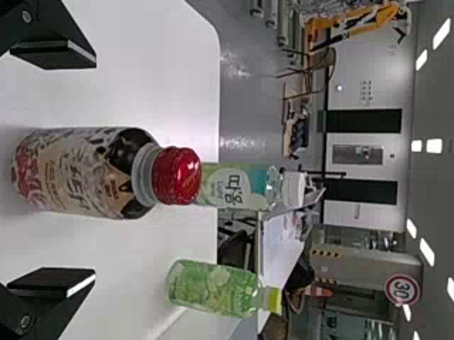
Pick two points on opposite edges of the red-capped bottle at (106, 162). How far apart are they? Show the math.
True size ≈ 5.8 cm
Endpoints: (106, 128), (106, 217)
Apparent size = 217 − 128 = 89 px
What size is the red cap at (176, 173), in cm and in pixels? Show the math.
True size ≈ 3.3 cm
Endpoints: (174, 202), (179, 149)
Apparent size = √((179 − 174)² + (202 − 149)²) = 53 px
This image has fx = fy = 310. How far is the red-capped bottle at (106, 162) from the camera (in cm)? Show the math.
Distance = focal length × true size / apparent size = 310 × 5.8 / 89 = 20.2 cm
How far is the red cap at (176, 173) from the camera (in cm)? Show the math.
Distance = focal length × true size / apparent size = 310 × 3.3 / 53 = 19.3 cm
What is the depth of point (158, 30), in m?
0.38
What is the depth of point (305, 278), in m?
2.15
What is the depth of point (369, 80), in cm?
799.4
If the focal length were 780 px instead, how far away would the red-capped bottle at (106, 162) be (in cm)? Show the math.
Distance = focal length × true size / apparent size = 780 × 5.8 / 89 = 50.8 cm
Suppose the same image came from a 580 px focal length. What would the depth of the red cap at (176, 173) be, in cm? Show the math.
Distance = focal length × true size / apparent size = 580 × 3.3 / 53 = 36.1 cm
